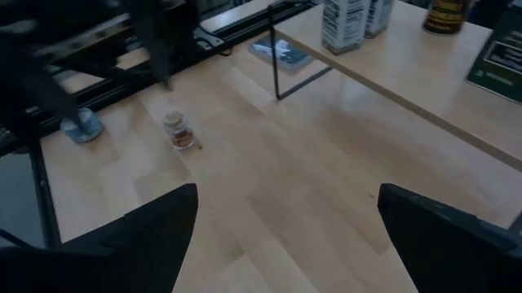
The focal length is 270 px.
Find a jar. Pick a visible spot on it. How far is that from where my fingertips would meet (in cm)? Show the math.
Where the fingertips would meet: pixel (288, 192), depth ~ 10.9 cm
Jar: pixel (176, 127), depth ~ 43.6 cm
Forward = object depth - fingertip depth = 43.6 - 10.9 = 32.7 cm
Right of the fingertips ~ -15.4 cm
Down from the fingertips ~ -5.1 cm
Straight-line distance = sqrt(forward**2 + right**2 + down**2) = sqrt(32.7**2 + (-15.4)**2 + (-5.1)**2) = 36.5 cm
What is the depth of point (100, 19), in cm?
20.1
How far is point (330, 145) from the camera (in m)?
0.44
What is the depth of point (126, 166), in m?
0.46
